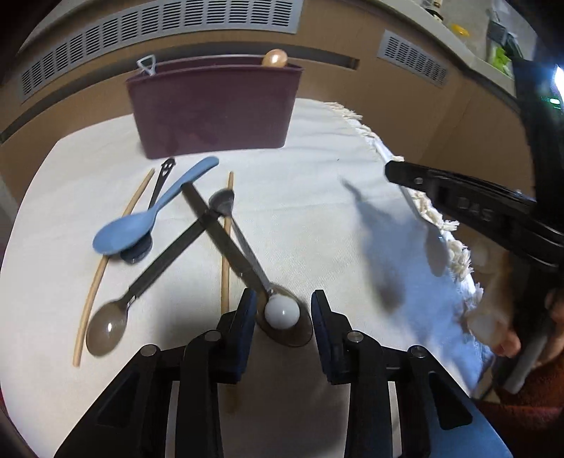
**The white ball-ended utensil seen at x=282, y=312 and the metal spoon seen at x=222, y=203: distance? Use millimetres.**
109 millimetres

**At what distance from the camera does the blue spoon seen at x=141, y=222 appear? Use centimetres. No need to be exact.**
15 centimetres

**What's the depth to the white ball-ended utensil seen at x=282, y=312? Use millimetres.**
124 millimetres

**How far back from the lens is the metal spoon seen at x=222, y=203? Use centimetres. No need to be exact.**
18 centimetres

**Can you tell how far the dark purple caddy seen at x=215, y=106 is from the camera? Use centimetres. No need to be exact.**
18 centimetres

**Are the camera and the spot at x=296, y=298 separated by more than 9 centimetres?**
yes

